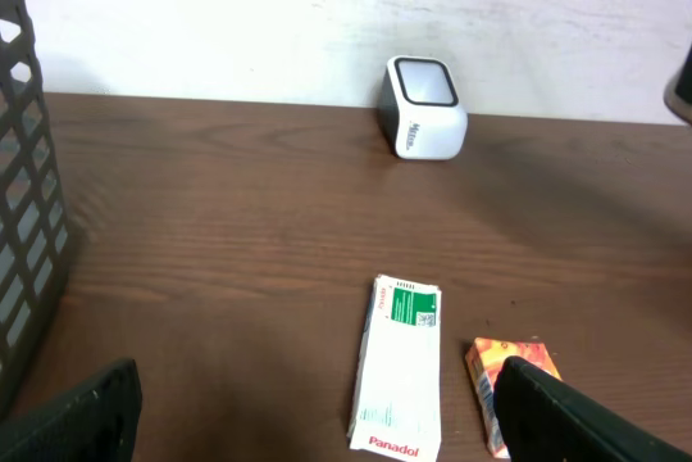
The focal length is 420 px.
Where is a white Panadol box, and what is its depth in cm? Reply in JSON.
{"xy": [396, 410], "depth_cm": 25.5}
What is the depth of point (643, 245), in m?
0.447
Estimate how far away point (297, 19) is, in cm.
52.6
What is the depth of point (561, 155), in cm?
58.1
